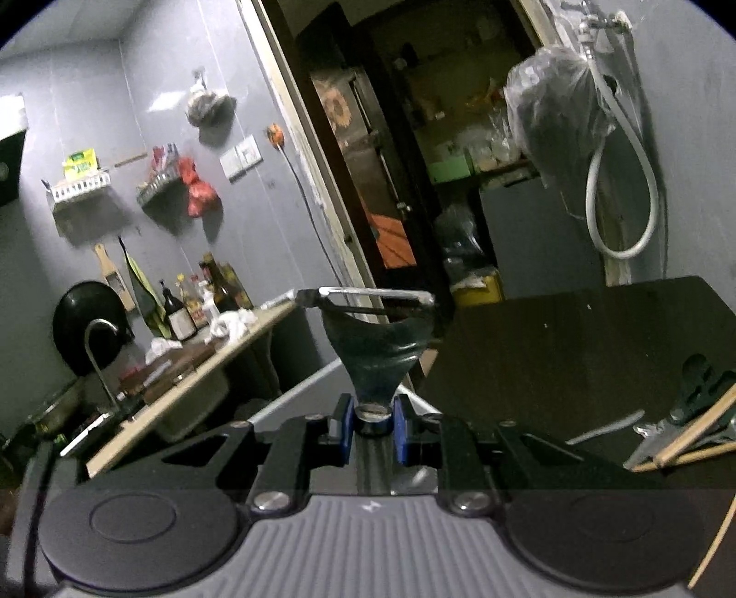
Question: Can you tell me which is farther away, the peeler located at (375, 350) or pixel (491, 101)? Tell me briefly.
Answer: Farther: pixel (491, 101)

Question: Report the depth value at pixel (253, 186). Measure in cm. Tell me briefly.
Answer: Looks like 100.7 centimetres.

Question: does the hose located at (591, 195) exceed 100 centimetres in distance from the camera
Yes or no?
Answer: No

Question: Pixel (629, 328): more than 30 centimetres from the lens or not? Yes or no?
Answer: Yes

